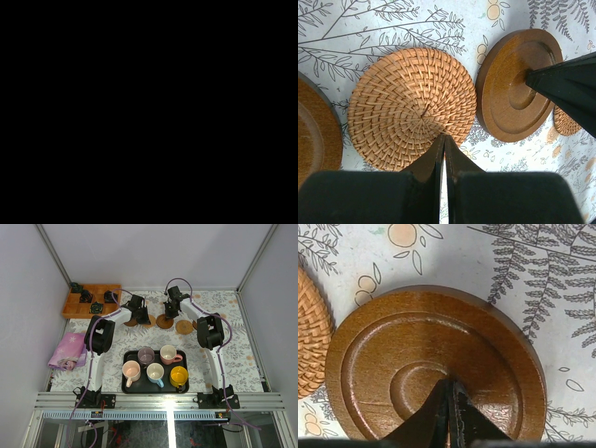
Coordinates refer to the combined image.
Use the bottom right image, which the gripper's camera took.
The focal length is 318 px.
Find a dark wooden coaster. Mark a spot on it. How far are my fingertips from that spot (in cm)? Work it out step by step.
Where the fingertips would meet: pixel (449, 386), depth ≈ 14.9 cm
Dark wooden coaster: pixel (432, 360), depth ≈ 14.4 cm
Ahead = object depth - fingertip depth = 14.4 - 14.9 = -0.5 cm
Right of the fingertips ≈ -0.8 cm
Down from the fingertips ≈ -1.2 cm
Total distance = √(ahead² + right² + down²) = √((-0.5)² + (-0.8)² + (-1.2)²) = 1.5 cm
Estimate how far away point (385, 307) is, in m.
0.135
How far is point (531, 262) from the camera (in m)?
0.124
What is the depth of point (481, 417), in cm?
9.6
